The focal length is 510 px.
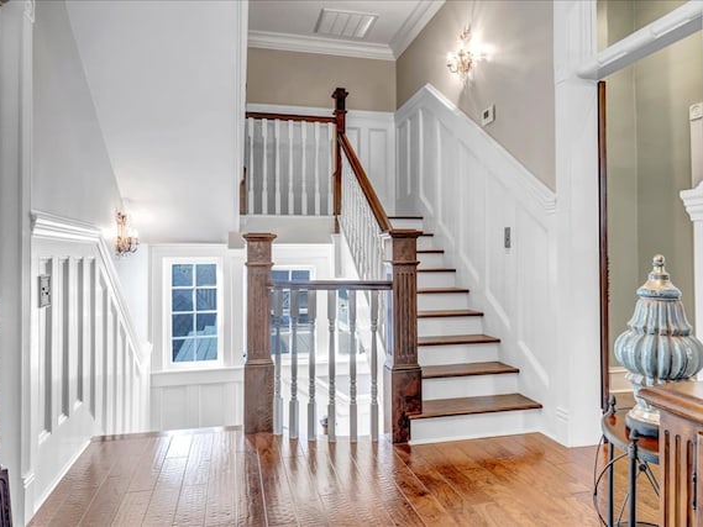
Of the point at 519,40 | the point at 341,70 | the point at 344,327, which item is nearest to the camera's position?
the point at 519,40

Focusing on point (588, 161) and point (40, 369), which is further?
point (588, 161)

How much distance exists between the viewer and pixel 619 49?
2449 millimetres

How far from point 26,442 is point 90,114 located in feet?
7.24

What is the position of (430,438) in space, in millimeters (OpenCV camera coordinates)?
(430, 950, 2742)

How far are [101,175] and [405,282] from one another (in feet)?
7.38

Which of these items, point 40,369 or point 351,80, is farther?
point 351,80

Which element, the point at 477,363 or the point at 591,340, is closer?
the point at 591,340

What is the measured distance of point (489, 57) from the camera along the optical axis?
142 inches

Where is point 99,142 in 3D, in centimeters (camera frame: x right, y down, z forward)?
(-172, -83, 354)

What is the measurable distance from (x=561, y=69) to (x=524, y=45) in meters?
0.51

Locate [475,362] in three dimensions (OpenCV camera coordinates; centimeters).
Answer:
(82, 66, 335)

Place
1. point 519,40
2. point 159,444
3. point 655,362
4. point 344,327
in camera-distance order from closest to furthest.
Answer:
point 655,362 → point 159,444 → point 519,40 → point 344,327

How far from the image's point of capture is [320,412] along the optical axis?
4831 mm

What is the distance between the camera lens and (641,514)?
1910 mm

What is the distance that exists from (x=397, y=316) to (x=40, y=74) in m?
2.07

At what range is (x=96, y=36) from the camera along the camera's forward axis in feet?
10.2

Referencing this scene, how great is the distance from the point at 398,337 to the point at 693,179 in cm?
248

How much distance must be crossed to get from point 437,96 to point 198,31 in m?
2.18

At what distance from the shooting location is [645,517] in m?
1.88

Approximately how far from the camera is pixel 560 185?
2.77 metres

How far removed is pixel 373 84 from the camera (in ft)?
19.1

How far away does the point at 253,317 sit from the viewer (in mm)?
2785
